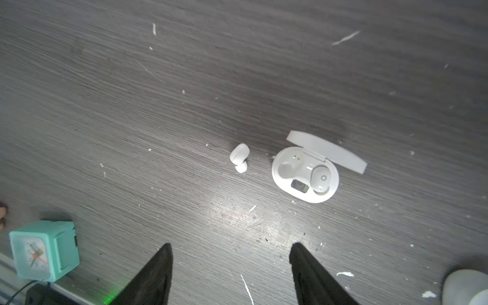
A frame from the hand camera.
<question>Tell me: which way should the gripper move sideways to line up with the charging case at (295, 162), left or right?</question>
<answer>right</answer>
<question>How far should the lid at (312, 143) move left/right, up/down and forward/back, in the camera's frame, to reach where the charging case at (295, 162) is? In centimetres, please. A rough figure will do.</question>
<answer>0 to the left, 1 down, 3 forward</answer>
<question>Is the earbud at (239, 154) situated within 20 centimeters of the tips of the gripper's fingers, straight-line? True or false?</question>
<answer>True</answer>
